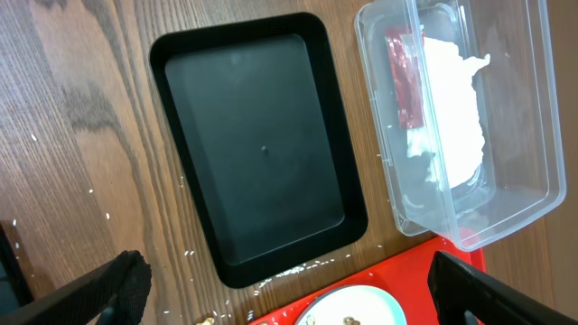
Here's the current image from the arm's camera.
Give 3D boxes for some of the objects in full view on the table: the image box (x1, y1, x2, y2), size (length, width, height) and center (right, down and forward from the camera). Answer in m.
black rectangular tray: [150, 13, 368, 288]; [0.285, 0.197, 0.025]; [-0.021, -0.011, 0.344] m

